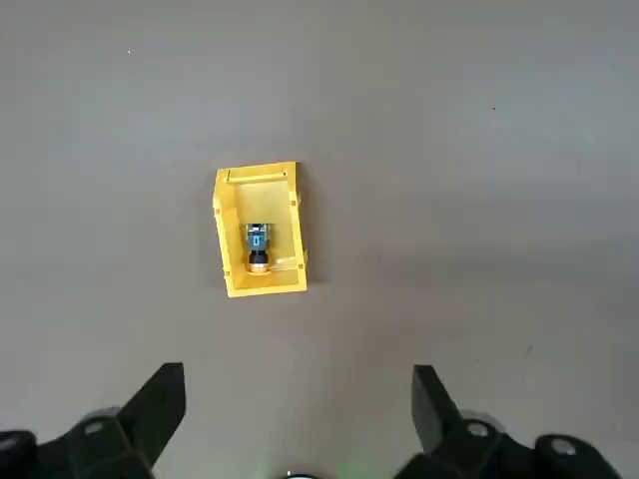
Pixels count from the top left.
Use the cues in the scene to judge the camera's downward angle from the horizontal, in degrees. 78°.
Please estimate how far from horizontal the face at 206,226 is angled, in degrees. 0°.
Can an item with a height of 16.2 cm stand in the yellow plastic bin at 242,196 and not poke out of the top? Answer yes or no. No.
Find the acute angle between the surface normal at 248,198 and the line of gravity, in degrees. 1°.
